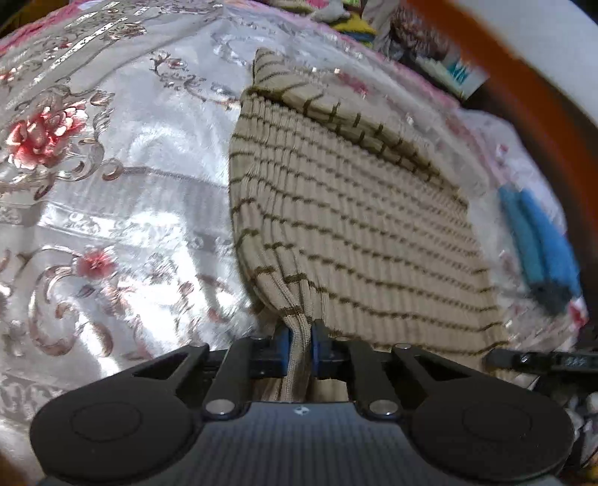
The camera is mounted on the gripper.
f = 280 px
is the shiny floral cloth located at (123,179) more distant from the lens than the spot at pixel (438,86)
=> Nope
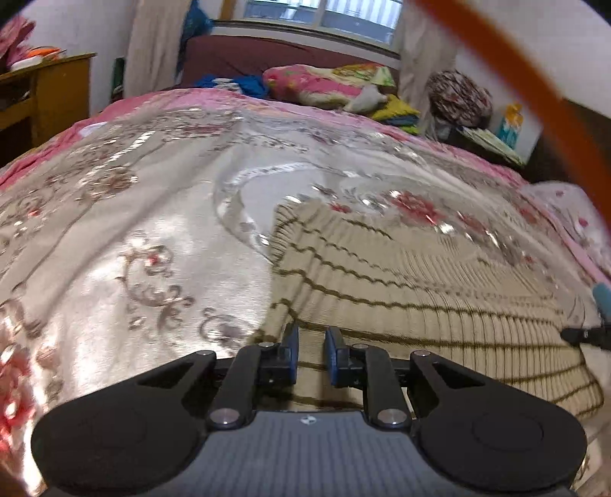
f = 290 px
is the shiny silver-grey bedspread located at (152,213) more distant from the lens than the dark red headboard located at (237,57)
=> Nope
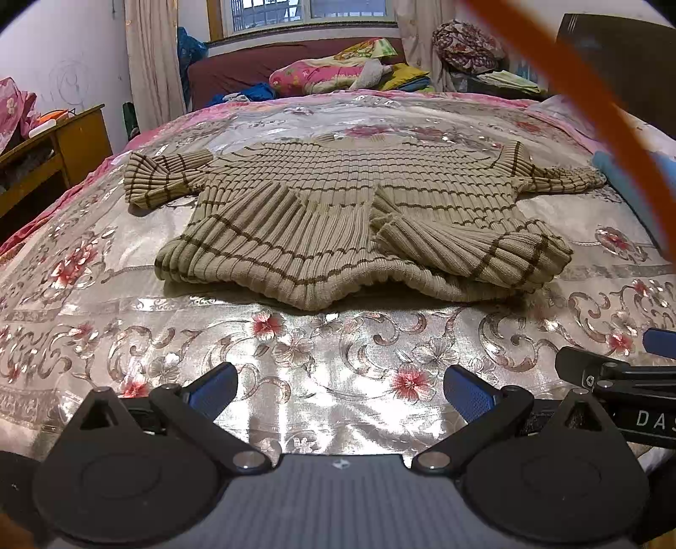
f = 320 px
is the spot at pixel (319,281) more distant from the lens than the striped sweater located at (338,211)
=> Nope
